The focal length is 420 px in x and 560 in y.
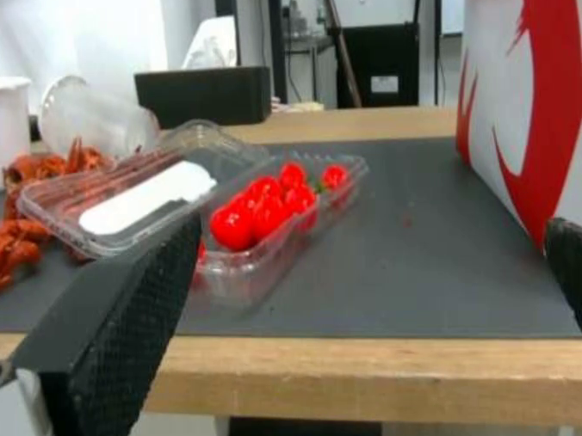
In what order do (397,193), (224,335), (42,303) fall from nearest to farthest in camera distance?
(224,335)
(42,303)
(397,193)

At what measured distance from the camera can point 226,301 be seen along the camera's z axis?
10.38 inches

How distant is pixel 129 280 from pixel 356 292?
19.0 cm

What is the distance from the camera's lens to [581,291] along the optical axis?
98 millimetres

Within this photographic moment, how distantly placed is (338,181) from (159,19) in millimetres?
648

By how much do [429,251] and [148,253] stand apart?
239 millimetres

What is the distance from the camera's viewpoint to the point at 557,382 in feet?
0.597

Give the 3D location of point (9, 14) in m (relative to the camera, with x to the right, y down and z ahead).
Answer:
(-0.577, -0.318, 0.919)

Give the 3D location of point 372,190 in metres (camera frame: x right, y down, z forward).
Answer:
(0.083, -0.021, 0.417)

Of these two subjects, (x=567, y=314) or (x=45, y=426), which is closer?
(x=45, y=426)

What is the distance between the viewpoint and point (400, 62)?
263.4cm

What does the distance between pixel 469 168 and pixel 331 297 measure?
26.1 centimetres

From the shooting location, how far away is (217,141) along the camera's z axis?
467mm

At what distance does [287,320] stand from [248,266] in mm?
34

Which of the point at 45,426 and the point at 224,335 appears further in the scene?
the point at 224,335

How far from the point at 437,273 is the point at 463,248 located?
0.129 feet

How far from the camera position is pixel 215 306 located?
27.1cm

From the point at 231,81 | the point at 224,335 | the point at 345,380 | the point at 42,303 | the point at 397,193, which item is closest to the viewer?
the point at 345,380

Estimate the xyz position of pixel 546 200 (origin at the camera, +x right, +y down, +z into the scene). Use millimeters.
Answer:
(167, -8, 257)

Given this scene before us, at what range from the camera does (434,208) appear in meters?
0.362

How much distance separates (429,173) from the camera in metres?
0.446

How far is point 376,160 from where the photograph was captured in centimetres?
50.3

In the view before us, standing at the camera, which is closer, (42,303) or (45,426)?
(45,426)
